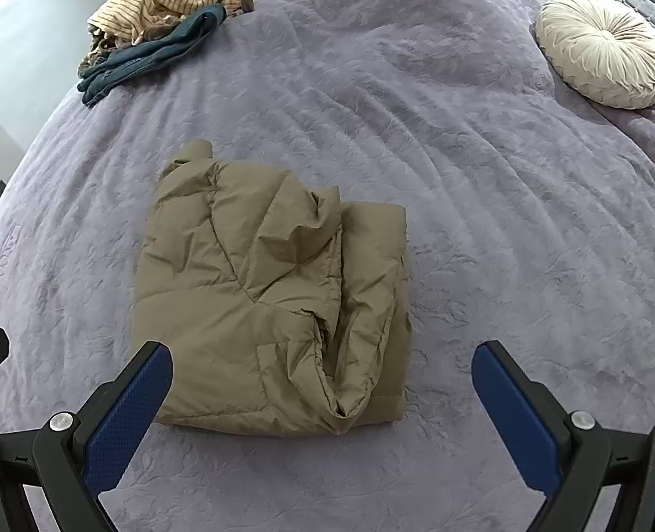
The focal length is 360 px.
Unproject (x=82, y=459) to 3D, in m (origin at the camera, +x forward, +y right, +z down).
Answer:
(0.058, -0.055, 0.045)

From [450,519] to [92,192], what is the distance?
0.745m

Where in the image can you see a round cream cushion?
[603,48]

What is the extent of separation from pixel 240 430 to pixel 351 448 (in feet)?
0.410

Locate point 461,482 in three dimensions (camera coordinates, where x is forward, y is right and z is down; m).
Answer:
(0.298, 0.137, 0.223)

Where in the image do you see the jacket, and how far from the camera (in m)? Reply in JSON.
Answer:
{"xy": [267, 306], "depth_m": 0.300}

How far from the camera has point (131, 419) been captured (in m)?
0.081

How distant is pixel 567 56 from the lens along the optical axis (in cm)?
52.7

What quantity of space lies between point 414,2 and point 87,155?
79.5 cm

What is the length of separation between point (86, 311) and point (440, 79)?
756mm

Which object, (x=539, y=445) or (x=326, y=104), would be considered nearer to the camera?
(x=539, y=445)

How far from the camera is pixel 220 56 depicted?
2.345 feet

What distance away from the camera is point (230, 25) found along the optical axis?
74.2 cm

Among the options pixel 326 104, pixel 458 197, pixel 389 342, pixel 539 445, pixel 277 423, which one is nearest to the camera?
pixel 539 445

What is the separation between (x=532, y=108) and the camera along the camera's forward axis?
0.574 m

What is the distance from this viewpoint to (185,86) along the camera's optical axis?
2.246 ft

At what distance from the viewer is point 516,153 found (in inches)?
20.42

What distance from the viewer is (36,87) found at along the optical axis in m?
1.316
